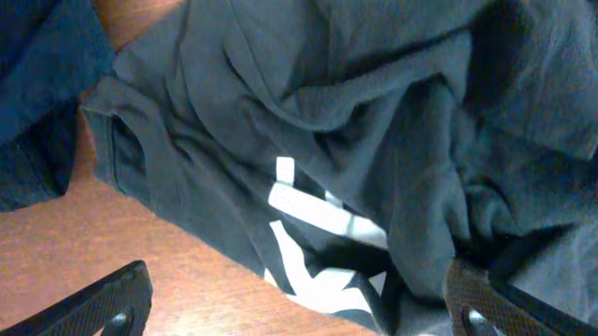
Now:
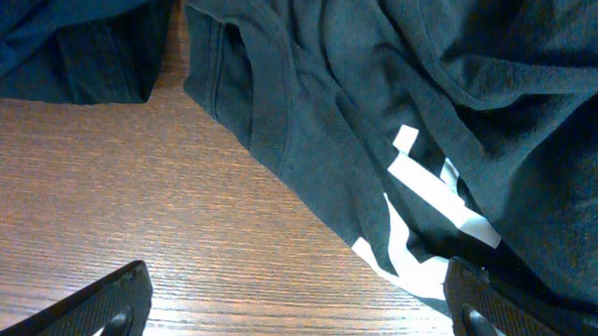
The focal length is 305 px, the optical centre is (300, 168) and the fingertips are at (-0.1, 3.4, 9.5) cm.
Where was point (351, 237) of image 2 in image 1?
[260, 269]
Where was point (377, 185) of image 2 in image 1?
[262, 218]
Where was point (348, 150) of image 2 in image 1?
[230, 194]
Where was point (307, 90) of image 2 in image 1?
[185, 151]
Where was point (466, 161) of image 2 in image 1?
[323, 179]
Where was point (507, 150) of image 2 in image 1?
[349, 161]
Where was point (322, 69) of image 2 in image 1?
[197, 131]
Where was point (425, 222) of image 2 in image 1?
[317, 240]
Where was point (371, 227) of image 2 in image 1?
[265, 256]
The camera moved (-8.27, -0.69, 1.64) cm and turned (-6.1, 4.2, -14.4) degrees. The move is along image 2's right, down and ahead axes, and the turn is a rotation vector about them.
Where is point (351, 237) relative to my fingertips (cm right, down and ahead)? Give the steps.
Same point in image 1: (260, 269)
Lens distortion: small
With the camera's turn undone = (260, 269) rotated by (6.1, -4.2, 14.4) degrees = (219, 220)
Shift in x = 219 - 351 = -132 px
Pixels from centre = 219 - 300 = -81 px
Depth = (focal length * move right - pixels from centre * move ahead) / shift = (305 * (-8.27) - (-81) * 1.64) / (-132) = (-2522.35 - (-132.84)) / (-132) = -2389.51 / (-132) = 18.1 cm
Right of the camera = (x - centre x) * depth / focal length = (351 - 300) * 18.1 / 305 = 3.0 cm
Down from the camera = (y - centre y) * depth / focal length = (237 - 168) * 18.1 / 305 = 4.1 cm
From the fingertips = (right, down, depth) - fingertips = (3.0, 4.1, 18.1) - (-0.1, 3.4, 9.5) = (3.1, 0.7, 8.6) cm
Is that point where the fingertips would close? no
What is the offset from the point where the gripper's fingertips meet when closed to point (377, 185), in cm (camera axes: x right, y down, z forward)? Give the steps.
Same point in image 1: (262, 218)
Lens distortion: small
With the camera's turn undone = (262, 218) rotated by (6.1, -4.2, 14.4) degrees = (232, 172)
Shift in x = 232 - 377 = -145 px
Pixels from centre = 232 - 300 = -68 px
Depth = (focal length * move right - pixels from centre * move ahead) / shift = (305 * (-8.27) - (-68) * 1.64) / (-145) = (-2522.35 - (-111.52)) / (-145) = -2410.83 / (-145) = 16.6 cm
Right of the camera = (x - centre x) * depth / focal length = (377 - 300) * 16.6 / 305 = 4.2 cm
Down from the camera = (y - centre y) * depth / focal length = (185 - 168) * 16.6 / 305 = 0.9 cm
From the fingertips = (right, down, depth) - fingertips = (4.2, 0.9, 16.6) - (-0.1, 3.4, 9.5) = (4.3, -2.5, 7.1) cm
Is that point where the fingertips would close? no
